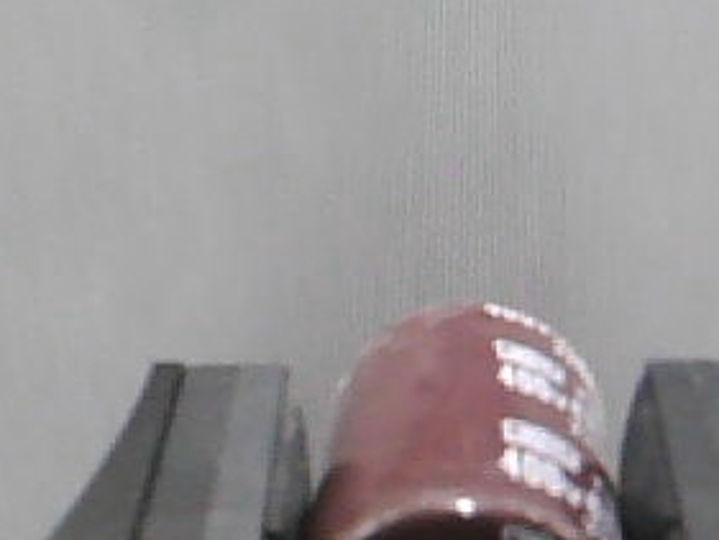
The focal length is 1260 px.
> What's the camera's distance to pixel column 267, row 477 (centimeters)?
10.2 centimeters.
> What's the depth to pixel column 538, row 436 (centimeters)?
11.1 centimeters.
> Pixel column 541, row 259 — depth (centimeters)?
38.3 centimeters.
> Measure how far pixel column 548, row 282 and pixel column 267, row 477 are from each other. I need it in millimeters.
285 millimeters.
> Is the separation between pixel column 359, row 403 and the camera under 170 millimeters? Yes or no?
Yes.
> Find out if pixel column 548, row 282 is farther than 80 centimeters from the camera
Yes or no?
No.
